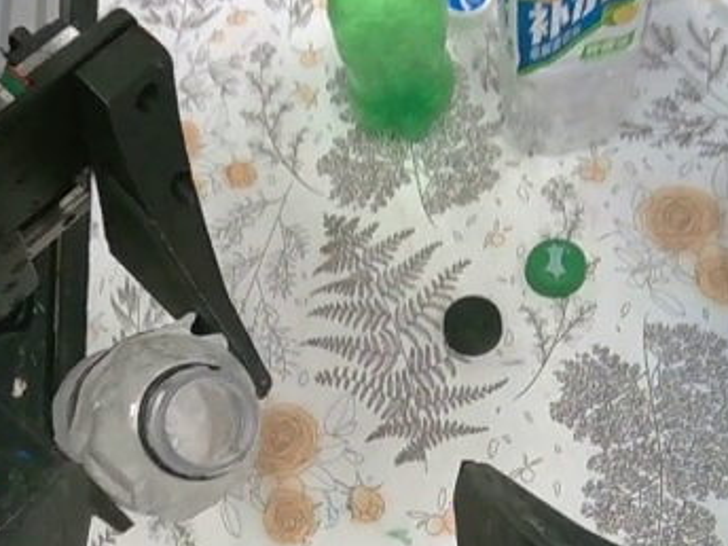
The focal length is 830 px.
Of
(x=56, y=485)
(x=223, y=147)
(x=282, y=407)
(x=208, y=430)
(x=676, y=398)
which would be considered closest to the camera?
(x=56, y=485)

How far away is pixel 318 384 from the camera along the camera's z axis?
0.440m

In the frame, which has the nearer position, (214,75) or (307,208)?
(307,208)

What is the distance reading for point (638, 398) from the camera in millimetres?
412

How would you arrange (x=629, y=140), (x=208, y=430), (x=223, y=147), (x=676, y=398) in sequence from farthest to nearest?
1. (x=223, y=147)
2. (x=629, y=140)
3. (x=676, y=398)
4. (x=208, y=430)

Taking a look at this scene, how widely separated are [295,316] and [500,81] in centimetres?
16.8

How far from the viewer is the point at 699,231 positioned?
45.0 cm

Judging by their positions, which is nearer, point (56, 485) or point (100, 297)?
point (56, 485)

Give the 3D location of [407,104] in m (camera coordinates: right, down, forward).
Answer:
(0.023, -0.092, 0.481)

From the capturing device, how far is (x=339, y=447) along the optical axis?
1.382ft

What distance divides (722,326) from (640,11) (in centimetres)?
15.3

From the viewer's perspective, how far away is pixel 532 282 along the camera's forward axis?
1.461ft

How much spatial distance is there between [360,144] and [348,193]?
0.034 meters

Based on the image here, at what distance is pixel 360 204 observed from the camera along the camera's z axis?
49.1 centimetres

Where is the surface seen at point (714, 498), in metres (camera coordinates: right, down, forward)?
(0.159, 0.103, 0.384)

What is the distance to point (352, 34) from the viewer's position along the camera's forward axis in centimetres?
43.5

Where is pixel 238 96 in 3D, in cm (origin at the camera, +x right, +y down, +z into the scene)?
(-8.2, -11.2, 54.6)

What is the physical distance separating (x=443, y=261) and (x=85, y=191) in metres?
0.236

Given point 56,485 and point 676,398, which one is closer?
point 56,485

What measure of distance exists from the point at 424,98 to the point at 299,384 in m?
0.173

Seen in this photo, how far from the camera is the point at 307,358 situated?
44.8 cm

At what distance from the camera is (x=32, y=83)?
0.630 ft

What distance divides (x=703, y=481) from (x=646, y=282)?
105 millimetres
